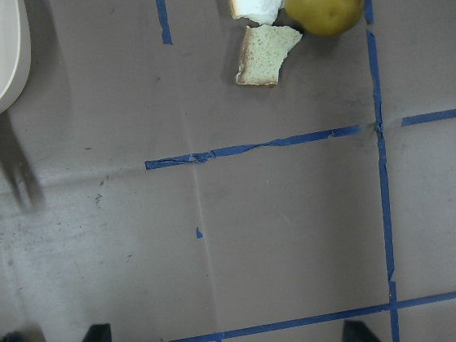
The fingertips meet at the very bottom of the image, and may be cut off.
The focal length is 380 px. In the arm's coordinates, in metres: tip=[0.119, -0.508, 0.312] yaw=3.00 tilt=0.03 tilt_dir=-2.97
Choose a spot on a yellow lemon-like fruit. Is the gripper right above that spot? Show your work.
Yellow lemon-like fruit: at (322, 16)
Going straight down, the gripper lands at: (200, 214)
Offset right in the image ≈ 0.132 m
Offset up in the image ≈ 0.215 m
Image right, in the arm's axes = (cos(yaw), sin(yaw)) = (cos(3.00), sin(3.00)) = (-0.990, 0.141)
Image up, in the arm's axes = (-sin(yaw), cos(yaw)) = (-0.141, -0.990)
Move = offset right · image right + offset up · image up = 0.132 · (-0.990, 0.141) + 0.215 · (-0.141, -0.990) = (-0.161, -0.194) m
Target = tip + move = (0.119, -0.508) + (-0.161, -0.194) = (-0.042, -0.702) m
Length of the move = √((-0.161)² + (-0.194)²) = 0.252 m
Lined up (within 0.02 m)? 0.252 ≥ 0.02, so no
